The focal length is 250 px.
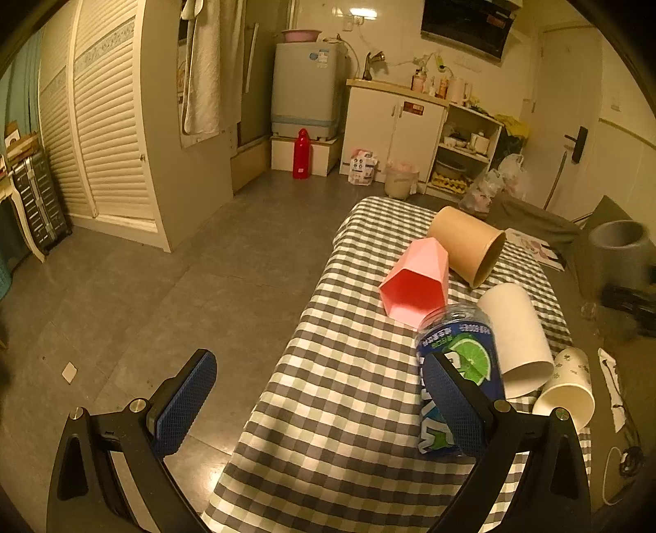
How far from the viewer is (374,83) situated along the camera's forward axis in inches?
53.54

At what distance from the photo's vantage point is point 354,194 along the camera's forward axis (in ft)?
5.49

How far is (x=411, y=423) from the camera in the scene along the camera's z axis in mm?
167

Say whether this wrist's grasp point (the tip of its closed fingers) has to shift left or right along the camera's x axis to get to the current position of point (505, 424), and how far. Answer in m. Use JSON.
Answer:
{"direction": "right", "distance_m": 0.058}

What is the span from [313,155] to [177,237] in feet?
3.93

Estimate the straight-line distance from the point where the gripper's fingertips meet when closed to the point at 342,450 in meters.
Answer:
0.09

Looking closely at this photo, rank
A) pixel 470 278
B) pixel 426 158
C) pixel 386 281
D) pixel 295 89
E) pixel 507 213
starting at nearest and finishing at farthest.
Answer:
1. pixel 386 281
2. pixel 470 278
3. pixel 507 213
4. pixel 295 89
5. pixel 426 158

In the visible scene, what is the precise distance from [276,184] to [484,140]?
1.72 meters

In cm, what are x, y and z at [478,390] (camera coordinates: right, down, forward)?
(5.8, 4.0, 7.2)

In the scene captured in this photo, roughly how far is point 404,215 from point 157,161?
96.8 centimetres

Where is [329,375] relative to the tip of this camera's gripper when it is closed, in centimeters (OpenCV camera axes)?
(0.9, 4.2, 6.5)

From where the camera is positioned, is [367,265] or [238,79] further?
[238,79]

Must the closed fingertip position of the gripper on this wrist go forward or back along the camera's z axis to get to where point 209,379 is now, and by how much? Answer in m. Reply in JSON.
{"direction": "back", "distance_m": 0.035}

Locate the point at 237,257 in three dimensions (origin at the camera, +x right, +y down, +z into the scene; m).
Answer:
(-0.360, -0.103, 1.082)

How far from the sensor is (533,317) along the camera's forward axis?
170 millimetres

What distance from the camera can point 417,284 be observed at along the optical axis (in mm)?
211

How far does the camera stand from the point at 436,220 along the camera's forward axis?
29.7cm

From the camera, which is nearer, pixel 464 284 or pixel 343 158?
pixel 464 284

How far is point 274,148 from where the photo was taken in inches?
69.76

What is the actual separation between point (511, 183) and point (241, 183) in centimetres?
206.1

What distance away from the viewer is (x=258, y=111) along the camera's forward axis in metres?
1.48

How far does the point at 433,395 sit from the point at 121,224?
1508mm

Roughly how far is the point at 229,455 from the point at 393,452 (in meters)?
0.59

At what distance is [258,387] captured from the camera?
2.255 ft

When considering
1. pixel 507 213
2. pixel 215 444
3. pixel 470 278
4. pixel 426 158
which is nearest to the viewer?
pixel 470 278

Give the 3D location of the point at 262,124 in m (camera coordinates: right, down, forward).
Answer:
(-0.422, -1.176, 1.611)

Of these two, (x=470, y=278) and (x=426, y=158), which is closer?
(x=470, y=278)
